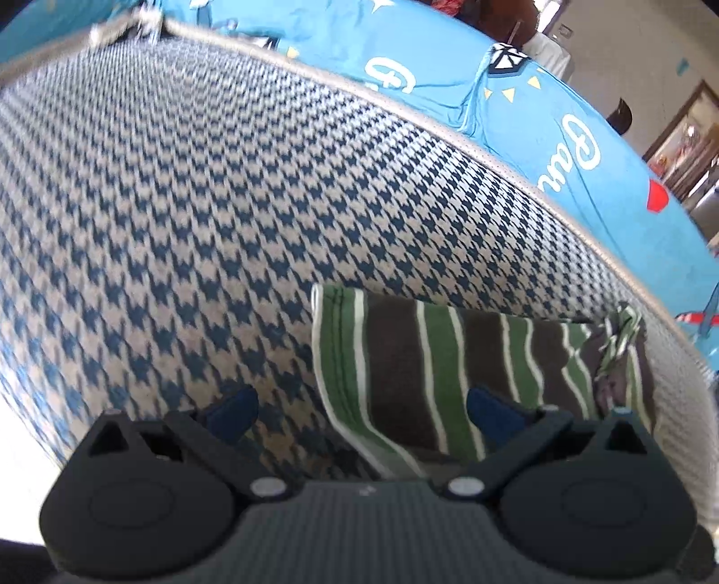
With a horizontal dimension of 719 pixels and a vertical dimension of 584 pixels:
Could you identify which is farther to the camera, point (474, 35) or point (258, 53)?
point (258, 53)

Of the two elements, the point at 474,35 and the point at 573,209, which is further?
the point at 573,209

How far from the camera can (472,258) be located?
0.980ft

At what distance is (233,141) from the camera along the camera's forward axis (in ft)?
0.894

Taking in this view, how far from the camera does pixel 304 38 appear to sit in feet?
1.260

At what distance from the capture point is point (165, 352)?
0.523ft

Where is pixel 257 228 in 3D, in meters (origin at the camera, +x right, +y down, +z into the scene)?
(-0.080, -0.059, 0.230)

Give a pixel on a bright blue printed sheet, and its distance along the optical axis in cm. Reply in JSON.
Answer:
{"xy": [517, 117], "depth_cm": 38.4}

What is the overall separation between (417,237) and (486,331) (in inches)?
4.06

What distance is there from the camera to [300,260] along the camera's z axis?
0.755 feet

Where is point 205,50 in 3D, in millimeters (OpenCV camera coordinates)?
(-252, -405, 358)

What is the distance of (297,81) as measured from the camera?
0.374m

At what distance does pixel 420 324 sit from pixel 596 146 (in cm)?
42.4

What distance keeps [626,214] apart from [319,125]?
0.477 metres

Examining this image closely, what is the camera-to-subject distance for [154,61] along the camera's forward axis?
308 millimetres

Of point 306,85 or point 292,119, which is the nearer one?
point 292,119

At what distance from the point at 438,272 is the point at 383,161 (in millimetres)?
143

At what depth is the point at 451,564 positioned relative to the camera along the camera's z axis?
0.041 m
